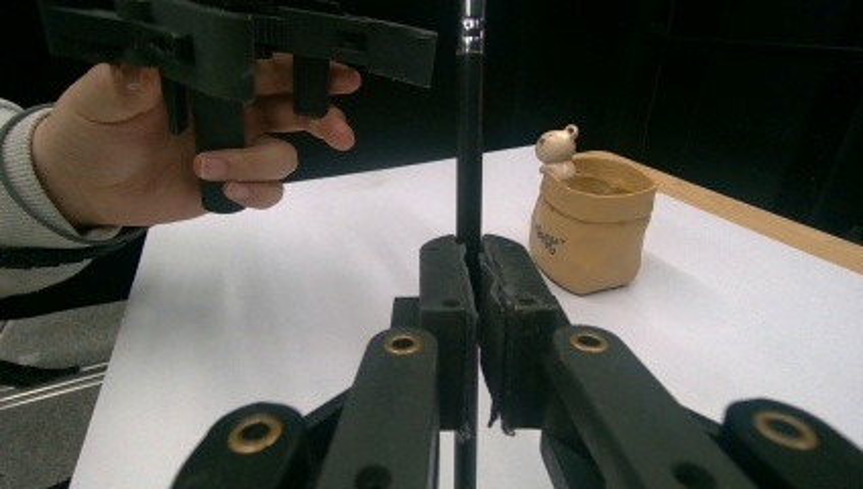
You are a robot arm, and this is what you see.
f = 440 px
Need to know how long the small tan cup at pixel (x=595, y=208) is before moving on. Roughly is fine. -> 11 cm
Width of the small tan cup at pixel (x=595, y=208) greater than 10 cm? True or false? -> false
